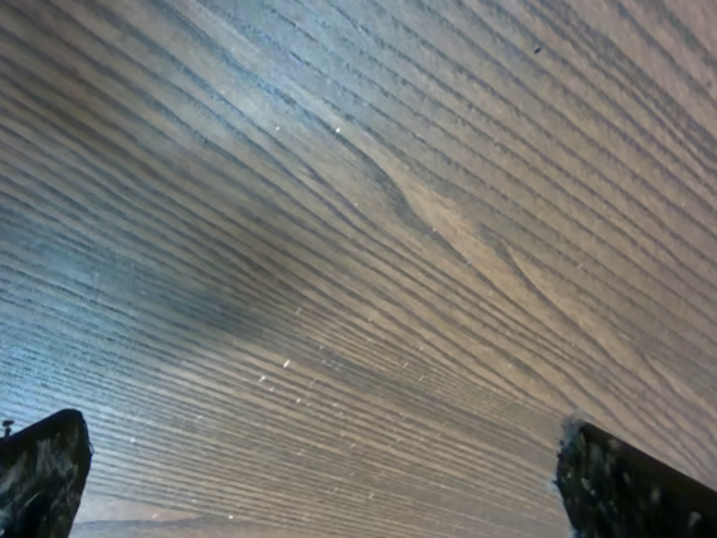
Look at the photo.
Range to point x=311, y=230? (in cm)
16.5

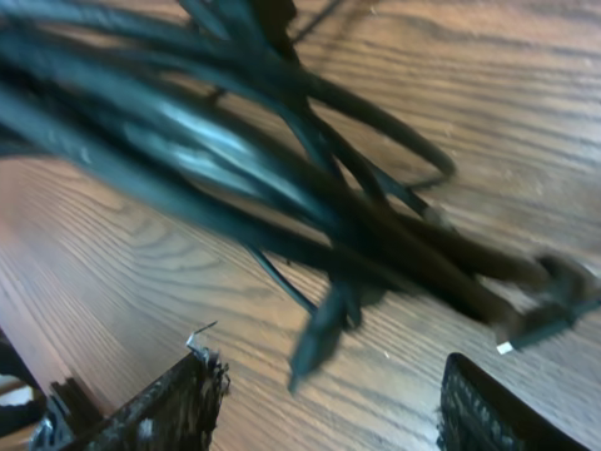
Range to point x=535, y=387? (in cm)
15.0

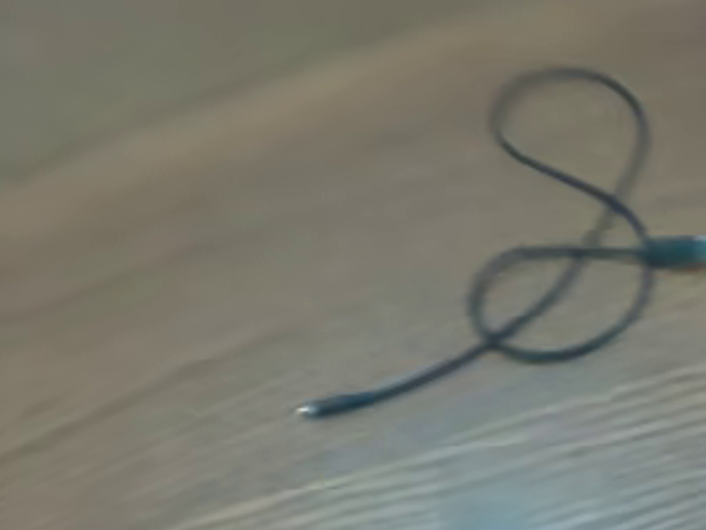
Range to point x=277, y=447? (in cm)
52.4

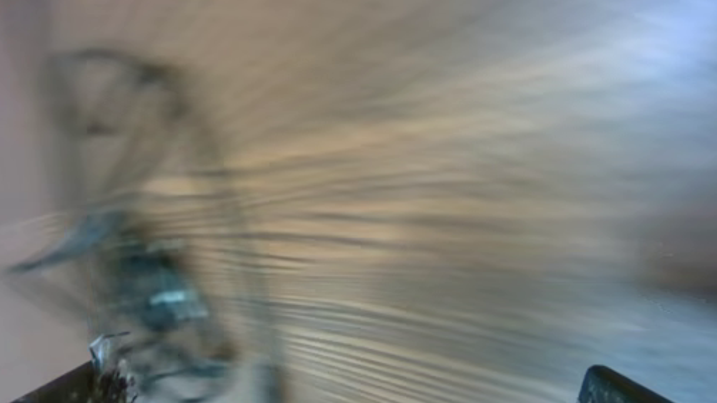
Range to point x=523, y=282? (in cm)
13.2

